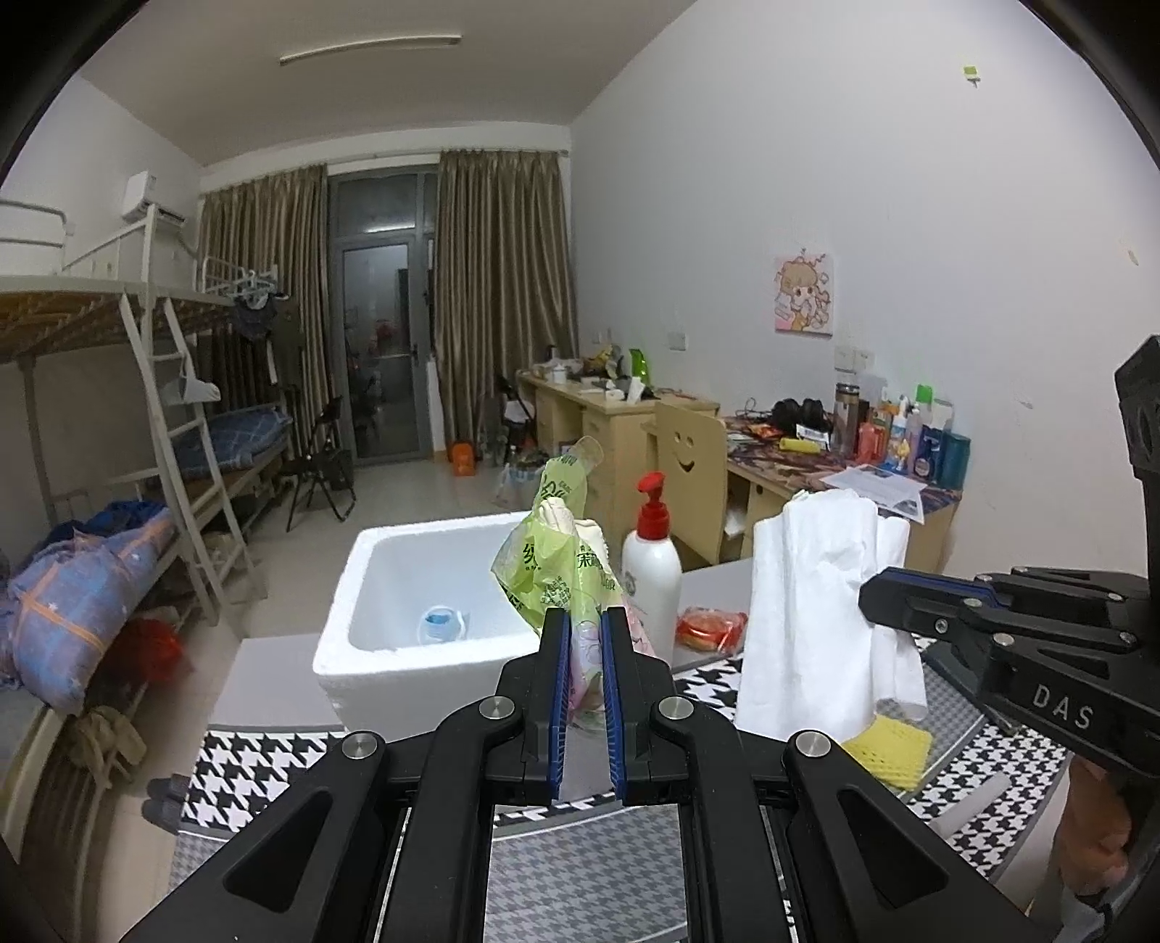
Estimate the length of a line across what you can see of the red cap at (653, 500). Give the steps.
Real size ≈ 5.5 cm
Opposite edges: (653, 472), (653, 540)
Apparent size = 540 - 472 = 68 px
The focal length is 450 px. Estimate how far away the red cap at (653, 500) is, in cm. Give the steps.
Depth = focal length × real size / apparent size = 450 × 5.5 / 68 = 36.4 cm
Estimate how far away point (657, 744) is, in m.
0.074
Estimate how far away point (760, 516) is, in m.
1.054
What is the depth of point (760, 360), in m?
1.688
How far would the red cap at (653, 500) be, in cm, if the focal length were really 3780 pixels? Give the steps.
Depth = focal length × real size / apparent size = 3780 × 5.5 / 68 = 305.7 cm
